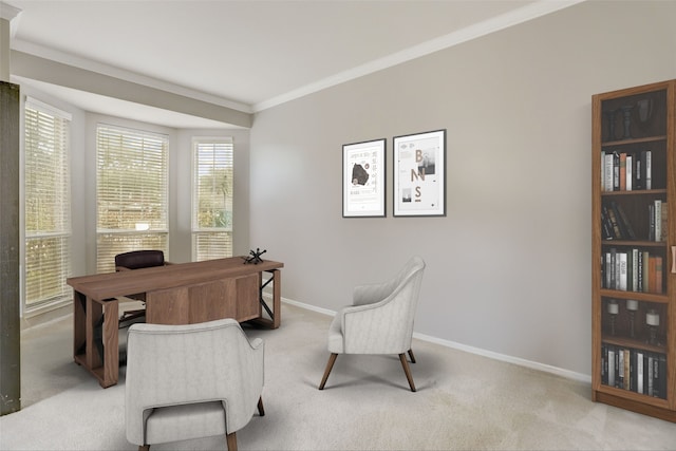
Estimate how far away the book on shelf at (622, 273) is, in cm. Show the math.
Edges: (622, 252), (623, 290)
Physical span ≈ 23.8 cm
Span in the image = √((623 − 622)² + (290 − 252)²) = 38 px
Focal length ≈ 350 px
Distance from the camera = focal length × physical span / span in the image = 350 × 23.8 / 38 = 219.2 cm
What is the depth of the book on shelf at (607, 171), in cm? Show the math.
Edges: (605, 152), (605, 191)
Physical span ≈ 25.0 cm
Span in the image = 191 − 152 = 39 px
Distance from the camera = focal length × physical span / span in the image = 350 × 25.0 / 39 = 224.4 cm
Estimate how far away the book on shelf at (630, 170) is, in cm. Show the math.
Edges: (629, 155), (629, 191)
Physical span ≈ 22.4 cm
Span in the image = 191 − 155 = 36 px
Distance from the camera = focal length × physical span / span in the image = 350 × 22.4 / 36 = 217.8 cm
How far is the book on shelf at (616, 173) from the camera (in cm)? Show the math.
Edges: (616, 151), (616, 190)
Physical span ≈ 24.6 cm
Span in the image = 190 − 151 = 39 px
Distance from the camera = focal length × physical span / span in the image = 350 × 24.6 / 39 = 220.8 cm
